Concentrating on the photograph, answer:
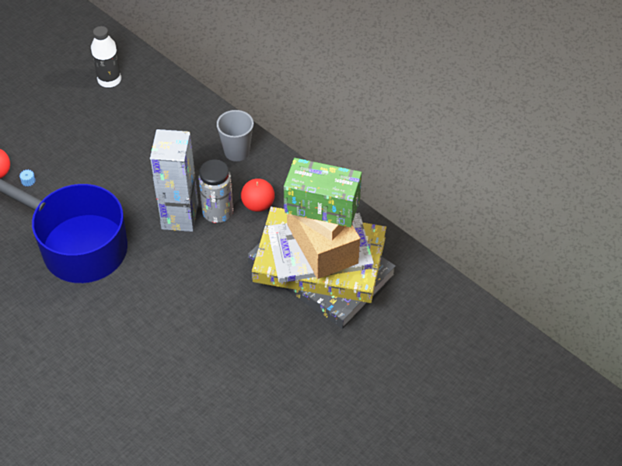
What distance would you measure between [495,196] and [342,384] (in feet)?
4.09

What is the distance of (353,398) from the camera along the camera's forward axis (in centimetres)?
205.3

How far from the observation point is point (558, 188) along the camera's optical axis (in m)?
3.19

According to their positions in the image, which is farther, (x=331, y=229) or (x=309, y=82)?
(x=309, y=82)

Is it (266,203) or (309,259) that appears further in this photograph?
(266,203)

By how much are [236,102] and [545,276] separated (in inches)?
40.76

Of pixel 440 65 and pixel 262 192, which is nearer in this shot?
pixel 262 192

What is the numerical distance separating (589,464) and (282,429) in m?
0.53

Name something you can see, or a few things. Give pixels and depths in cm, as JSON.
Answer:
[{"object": "box", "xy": [322, 192], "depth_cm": 198.9}, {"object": "gear", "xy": [27, 178], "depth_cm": 232.9}]

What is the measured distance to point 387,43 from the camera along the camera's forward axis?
353.3 centimetres

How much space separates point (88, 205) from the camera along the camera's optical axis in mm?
2269

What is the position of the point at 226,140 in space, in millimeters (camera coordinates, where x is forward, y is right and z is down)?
(2327, -170, -186)

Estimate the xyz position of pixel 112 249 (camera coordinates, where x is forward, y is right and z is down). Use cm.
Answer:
(216.5, -37.3, 3.1)

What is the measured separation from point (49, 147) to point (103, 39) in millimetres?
254

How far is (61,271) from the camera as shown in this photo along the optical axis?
2176 mm

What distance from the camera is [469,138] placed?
330.0cm

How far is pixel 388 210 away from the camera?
3.14 metres

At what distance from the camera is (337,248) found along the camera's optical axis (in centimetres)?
205.8
